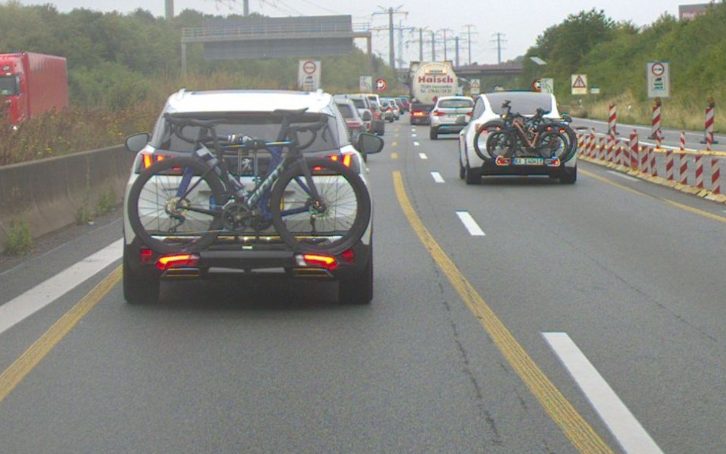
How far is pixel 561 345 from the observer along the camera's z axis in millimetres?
16094

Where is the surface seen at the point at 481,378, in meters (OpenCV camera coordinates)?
(0.64, 0.81, 14.23)

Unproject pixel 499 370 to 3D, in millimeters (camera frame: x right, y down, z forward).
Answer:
(757, 787, 14570)

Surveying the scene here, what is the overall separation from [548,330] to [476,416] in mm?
4442

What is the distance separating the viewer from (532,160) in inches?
1698

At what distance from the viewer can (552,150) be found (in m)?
44.1

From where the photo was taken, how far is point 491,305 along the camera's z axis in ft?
62.9

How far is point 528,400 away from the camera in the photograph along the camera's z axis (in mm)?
13447

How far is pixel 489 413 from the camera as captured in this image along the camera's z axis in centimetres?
1252

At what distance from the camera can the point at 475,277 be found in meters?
22.0

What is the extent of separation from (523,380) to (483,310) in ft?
15.1

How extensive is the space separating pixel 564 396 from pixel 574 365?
5.24 feet

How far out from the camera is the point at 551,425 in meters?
12.2

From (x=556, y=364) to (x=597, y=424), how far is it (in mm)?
2765

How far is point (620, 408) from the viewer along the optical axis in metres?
12.9

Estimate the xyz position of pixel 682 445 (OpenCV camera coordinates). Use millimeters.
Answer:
(1414, 956, 11666)

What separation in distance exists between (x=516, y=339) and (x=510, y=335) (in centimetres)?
30
